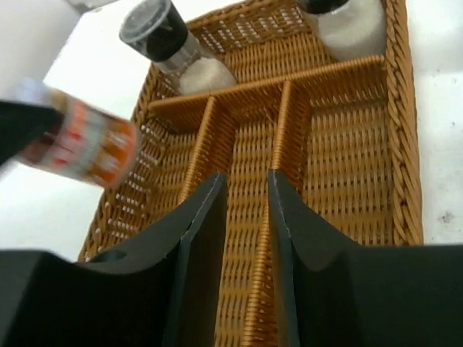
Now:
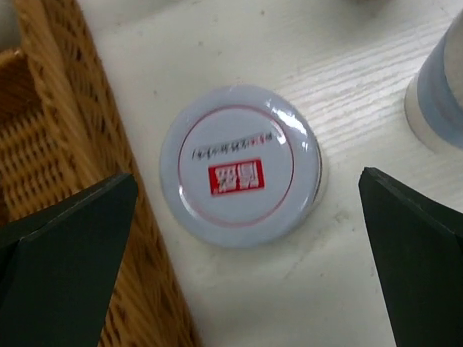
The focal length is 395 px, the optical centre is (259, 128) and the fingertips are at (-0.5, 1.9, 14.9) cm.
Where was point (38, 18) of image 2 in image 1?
[405, 41]
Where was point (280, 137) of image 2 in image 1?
out of view
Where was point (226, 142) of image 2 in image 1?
out of view
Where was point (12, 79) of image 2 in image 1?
[360, 78]
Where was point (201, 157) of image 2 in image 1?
out of view
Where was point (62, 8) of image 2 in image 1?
[407, 46]
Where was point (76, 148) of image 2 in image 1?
[407, 123]
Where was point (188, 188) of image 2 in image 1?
out of view
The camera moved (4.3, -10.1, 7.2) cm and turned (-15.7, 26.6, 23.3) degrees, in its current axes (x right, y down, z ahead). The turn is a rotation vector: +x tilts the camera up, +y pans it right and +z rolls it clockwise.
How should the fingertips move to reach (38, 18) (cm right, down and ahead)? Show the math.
Match in image 1: (405, 41)
Lens distortion: small
Without the rotation = (405, 41) rotated by (15.7, -26.6, -23.3) degrees = (152, -94)
Shift in x = 152 - 38 = 114 px
Pixels from centre = 152 - 259 = -107 px
Depth = (focal length * move right - pixels from centre * move ahead) / shift = (395 * 4.3 - (-107) * 7.2) / 114 = (1698.5 - (-770.4)) / 114 = 2468.9 / 114 = 21.7 cm
Right of the camera: about -12.3 cm
Down from the camera: about -6.1 cm
From the fingertips = (right, down, depth) - fingertips = (-12.3, -6.1, 21.7) - (-0.5, 1.9, 14.9) = (-11.8, -8.0, 6.8) cm
If I closed now, would that point be between the fingertips? no
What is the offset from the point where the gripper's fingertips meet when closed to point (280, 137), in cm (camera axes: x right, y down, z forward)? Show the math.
Match in image 1: out of view, so can't triangulate
Depth by eye: about 14.3 cm
Right of the camera = (x - centre x) * depth / focal length = (280 - 259) * 14.3 / 395 = 0.8 cm
Down from the camera = (y - centre y) * depth / focal length = (137 - 128) * 14.3 / 395 = 0.3 cm
From the fingertips = (right, down, depth) - fingertips = (0.8, 0.3, 14.3) - (-0.5, 1.9, 14.9) = (1.3, -1.6, -0.6) cm
If I closed now, would that point be between the fingertips? maybe
